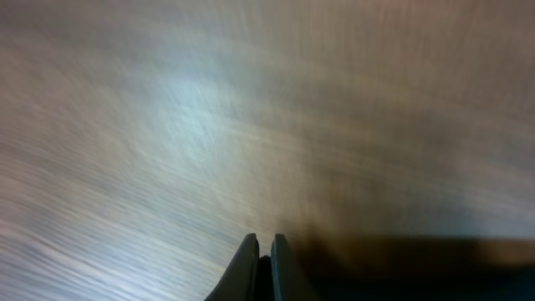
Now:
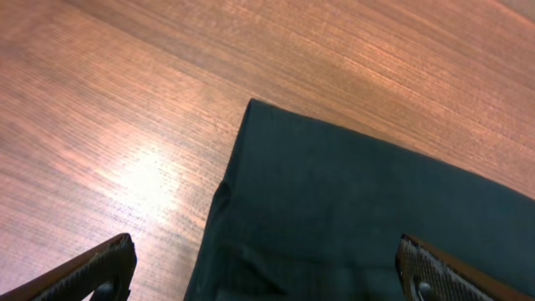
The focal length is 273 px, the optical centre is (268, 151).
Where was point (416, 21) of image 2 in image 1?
out of view
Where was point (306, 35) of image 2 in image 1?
out of view
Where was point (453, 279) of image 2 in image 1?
on the gripper
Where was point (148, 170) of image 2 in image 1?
out of view
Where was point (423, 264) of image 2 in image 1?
on the gripper
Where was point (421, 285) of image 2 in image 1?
on the gripper
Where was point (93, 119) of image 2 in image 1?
out of view
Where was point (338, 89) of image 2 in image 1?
[238, 15]
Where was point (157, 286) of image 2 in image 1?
out of view
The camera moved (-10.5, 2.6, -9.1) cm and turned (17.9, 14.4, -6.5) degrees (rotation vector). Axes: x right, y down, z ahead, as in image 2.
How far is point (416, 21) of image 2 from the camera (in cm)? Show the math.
Match in image 1: out of view, so can't triangulate
Depth: about 28.1 cm
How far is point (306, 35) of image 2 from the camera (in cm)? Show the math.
Match in image 1: out of view, so can't triangulate
Depth: about 24.4 cm
